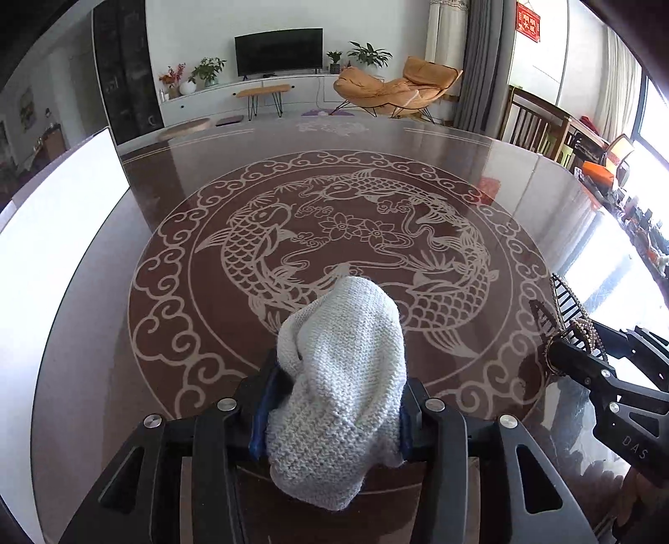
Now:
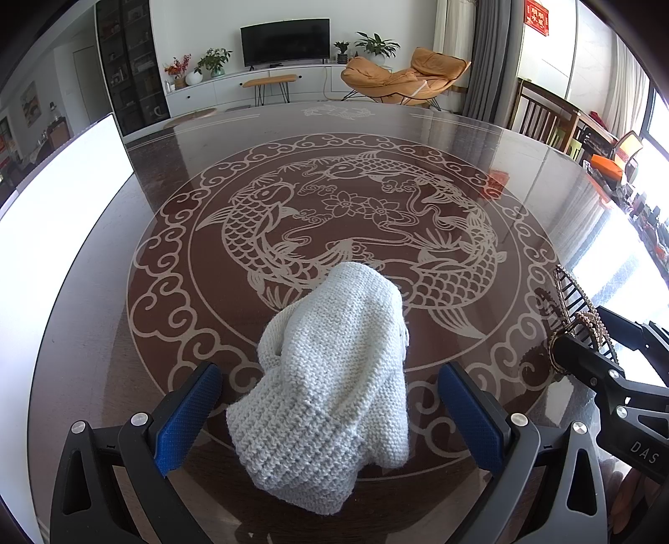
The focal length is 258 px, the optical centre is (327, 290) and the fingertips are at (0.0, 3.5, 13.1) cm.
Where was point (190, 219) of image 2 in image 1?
[189, 240]
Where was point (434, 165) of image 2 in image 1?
[427, 182]
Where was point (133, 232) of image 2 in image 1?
[131, 252]
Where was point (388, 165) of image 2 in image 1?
[383, 184]
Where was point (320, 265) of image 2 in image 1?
[318, 290]
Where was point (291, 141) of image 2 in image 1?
[286, 159]
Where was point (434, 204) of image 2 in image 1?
[428, 225]
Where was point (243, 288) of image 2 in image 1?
[244, 312]
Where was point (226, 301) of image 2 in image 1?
[228, 325]
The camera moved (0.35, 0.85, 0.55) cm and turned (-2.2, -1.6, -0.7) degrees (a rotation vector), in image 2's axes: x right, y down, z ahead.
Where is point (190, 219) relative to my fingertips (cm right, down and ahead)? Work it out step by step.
In image 1: (189, 240)
Lens distortion: too large to triangulate
Depth: about 18.1 cm
Right of the camera: about -11.0 cm
Down from the camera: about -5.7 cm
From the fingertips = (right, down, depth) - fingertips = (-11.0, -5.7, 18.1) - (0.0, 3.5, 13.1) = (-11.0, -9.2, 5.0) cm
Would the fingertips close on that exact spot? no
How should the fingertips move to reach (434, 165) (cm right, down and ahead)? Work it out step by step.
In image 1: (427, 182)
Lens distortion: too large to triangulate
Depth: about 23.1 cm
Right of the camera: about 11.2 cm
Down from the camera: about -13.1 cm
From the fingertips = (right, down, depth) - fingertips = (11.2, -13.1, 23.1) - (0.0, 3.5, 13.1) = (11.2, -16.6, 10.0) cm
Would the fingertips close on that exact spot? no
